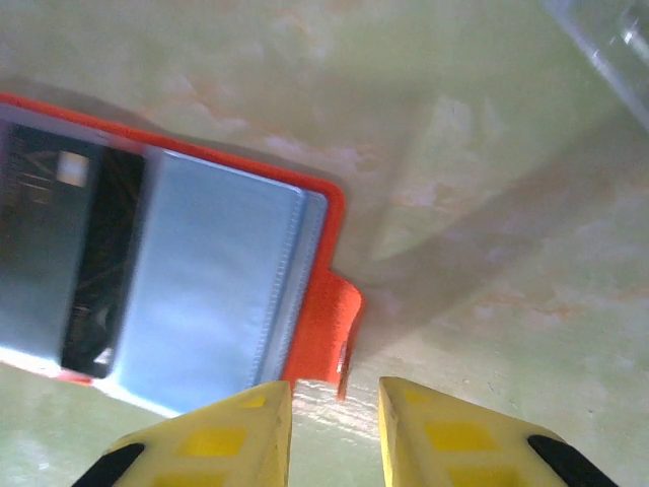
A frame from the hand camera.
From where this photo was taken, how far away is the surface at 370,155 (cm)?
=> Approximately 13.8cm.
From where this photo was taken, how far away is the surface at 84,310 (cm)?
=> Approximately 14.8cm.
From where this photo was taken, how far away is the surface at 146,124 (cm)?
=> Approximately 15.1cm.
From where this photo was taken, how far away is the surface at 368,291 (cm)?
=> Approximately 14.1cm.
